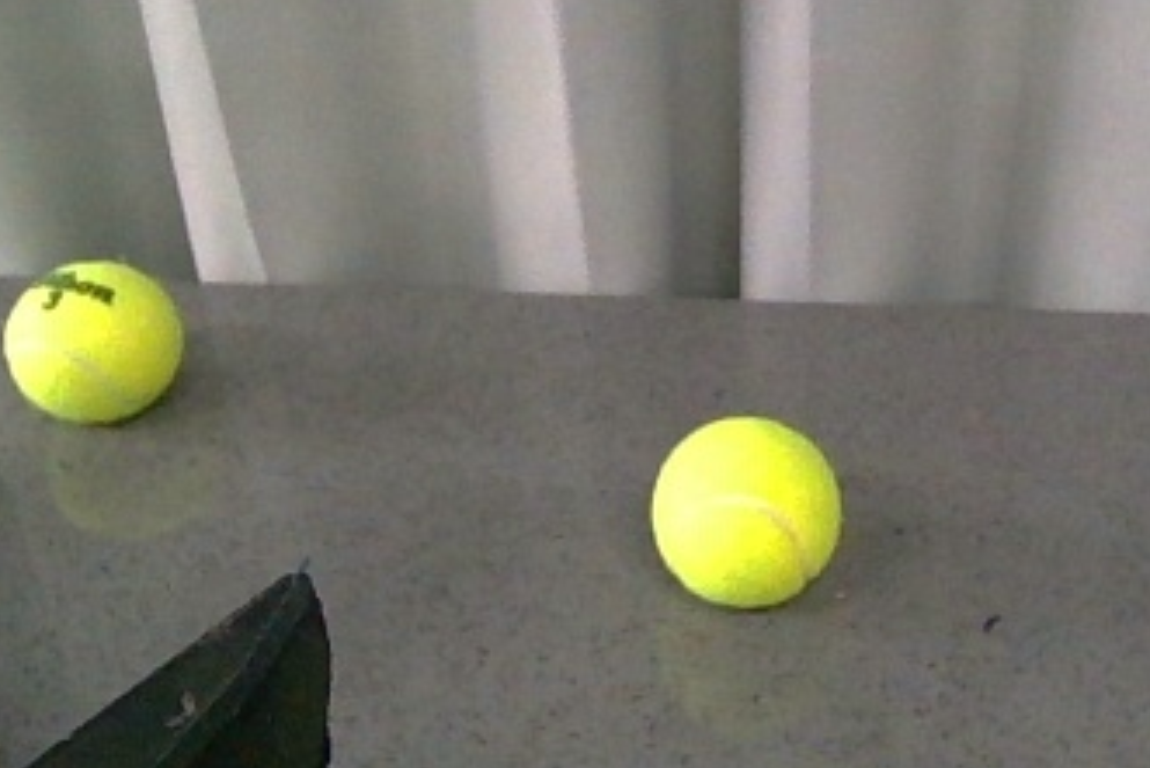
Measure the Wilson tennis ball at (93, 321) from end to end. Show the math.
True span ~ 6.9 cm
Endpoints: (93, 262), (93, 422)
Span in pixels = 422 - 262 = 160 px
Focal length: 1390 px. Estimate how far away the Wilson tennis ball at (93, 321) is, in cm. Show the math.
Depth = focal length * true span / span in pixels = 1390 * 6.9 / 160 = 59.9 cm
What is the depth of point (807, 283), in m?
0.703
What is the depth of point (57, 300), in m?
0.576
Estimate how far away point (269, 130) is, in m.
0.673
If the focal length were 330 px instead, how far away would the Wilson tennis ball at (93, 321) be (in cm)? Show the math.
Depth = focal length * true span / span in pixels = 330 * 6.9 / 160 = 14.2 cm
